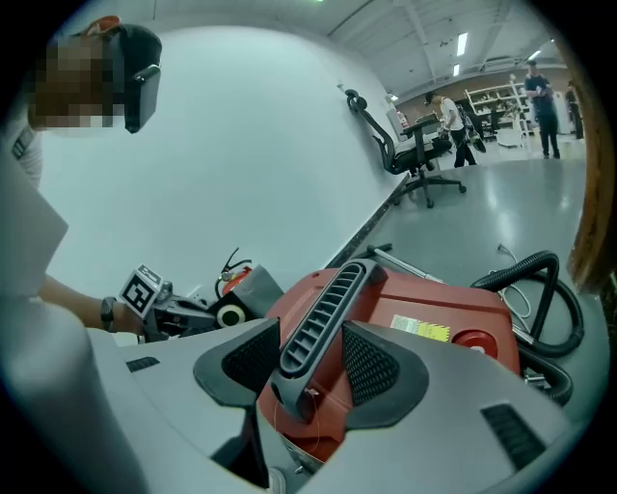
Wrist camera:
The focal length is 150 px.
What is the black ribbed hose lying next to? The black ribbed hose is next to the red machine.
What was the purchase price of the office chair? The photo cannot show that.
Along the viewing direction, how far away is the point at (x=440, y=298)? 10 centimetres.
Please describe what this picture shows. A wide-angle view shows a red machine with a grey handle between the gripper's jaws, with a black hose on the floor, a person wearing a headset at the left, and an office chair and other people in the background.
